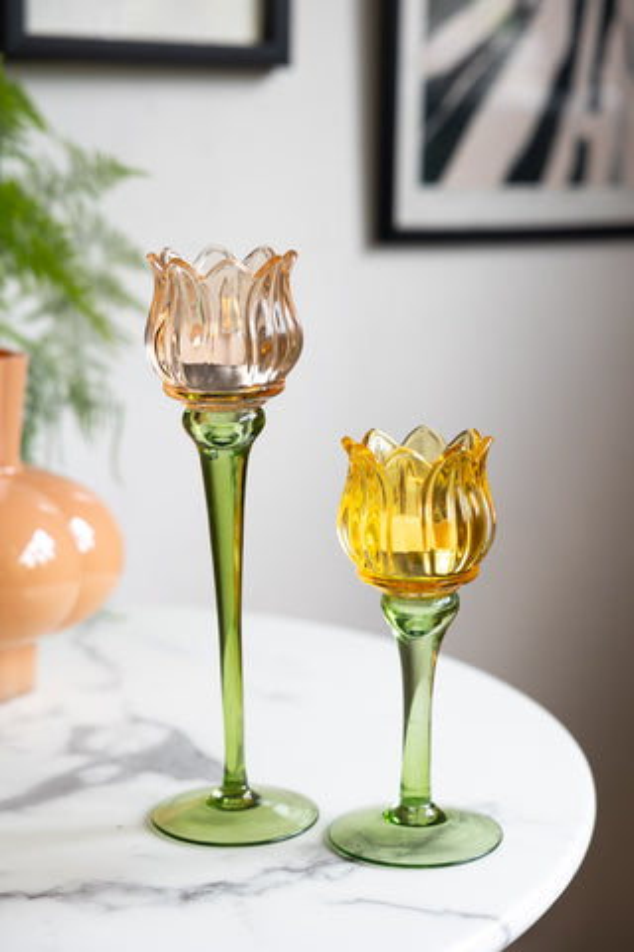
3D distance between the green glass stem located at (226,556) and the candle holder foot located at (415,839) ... 0.169 metres.
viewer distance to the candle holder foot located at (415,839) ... 1.038 metres.
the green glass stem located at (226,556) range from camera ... 1.044 metres.
